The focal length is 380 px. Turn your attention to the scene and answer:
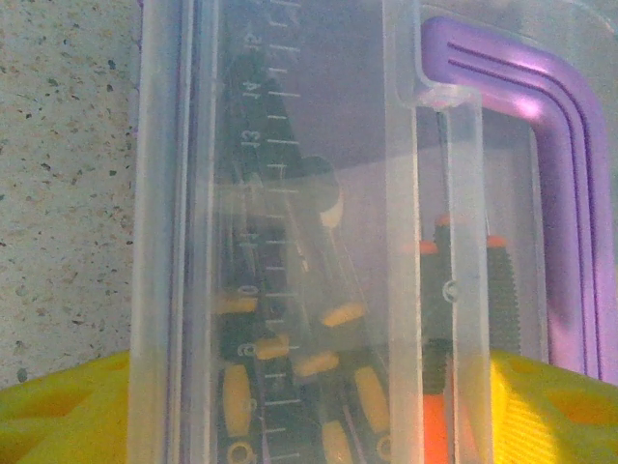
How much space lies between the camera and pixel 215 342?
73mm

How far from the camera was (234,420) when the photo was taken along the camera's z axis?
0.072m

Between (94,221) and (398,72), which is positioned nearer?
(398,72)

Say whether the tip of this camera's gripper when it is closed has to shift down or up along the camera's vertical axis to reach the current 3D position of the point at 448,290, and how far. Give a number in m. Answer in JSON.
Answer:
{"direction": "up", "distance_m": 0.020}

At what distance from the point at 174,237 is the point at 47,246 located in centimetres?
12.1

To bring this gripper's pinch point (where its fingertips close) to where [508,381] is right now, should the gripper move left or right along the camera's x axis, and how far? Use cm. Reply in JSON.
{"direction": "right", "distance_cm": 3.6}

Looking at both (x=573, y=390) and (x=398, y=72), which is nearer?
(x=573, y=390)

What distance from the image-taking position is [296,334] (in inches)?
3.11

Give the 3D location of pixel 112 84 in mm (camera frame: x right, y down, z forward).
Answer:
(-92, -69, 175)

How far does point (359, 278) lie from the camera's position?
8.5 cm

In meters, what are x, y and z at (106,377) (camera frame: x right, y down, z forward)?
(-0.039, 0.028, 0.072)

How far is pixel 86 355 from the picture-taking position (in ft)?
0.529

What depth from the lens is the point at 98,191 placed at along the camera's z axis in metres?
0.169

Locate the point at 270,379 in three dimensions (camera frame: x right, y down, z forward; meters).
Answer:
(-0.008, 0.030, 0.076)

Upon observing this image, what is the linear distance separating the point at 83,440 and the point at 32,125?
0.153 m

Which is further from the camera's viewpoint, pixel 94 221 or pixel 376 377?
pixel 94 221

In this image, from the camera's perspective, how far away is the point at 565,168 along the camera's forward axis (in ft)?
0.463

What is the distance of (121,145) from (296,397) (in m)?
0.150

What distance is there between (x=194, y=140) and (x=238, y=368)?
0.153ft

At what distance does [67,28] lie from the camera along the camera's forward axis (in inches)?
6.60

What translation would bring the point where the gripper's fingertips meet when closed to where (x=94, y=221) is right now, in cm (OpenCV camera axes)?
(-9.7, -3.9, 7.4)

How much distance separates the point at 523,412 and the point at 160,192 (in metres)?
0.075

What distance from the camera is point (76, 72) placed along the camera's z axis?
16.8cm

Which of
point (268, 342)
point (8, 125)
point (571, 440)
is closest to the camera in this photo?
point (571, 440)

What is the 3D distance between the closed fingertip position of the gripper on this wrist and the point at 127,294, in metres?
0.115

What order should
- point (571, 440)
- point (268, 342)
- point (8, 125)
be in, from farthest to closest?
point (8, 125)
point (268, 342)
point (571, 440)

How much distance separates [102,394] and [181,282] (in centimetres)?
2.4
